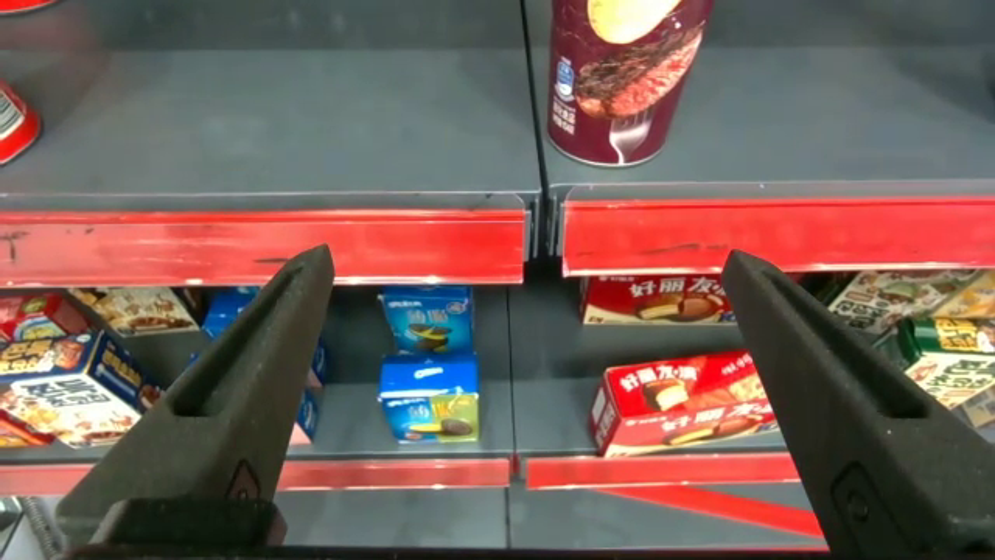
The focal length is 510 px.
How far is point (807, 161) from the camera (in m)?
0.27
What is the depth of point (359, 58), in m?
0.33
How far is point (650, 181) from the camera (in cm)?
25.9
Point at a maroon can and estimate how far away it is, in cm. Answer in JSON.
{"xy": [624, 45], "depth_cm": 21.7}
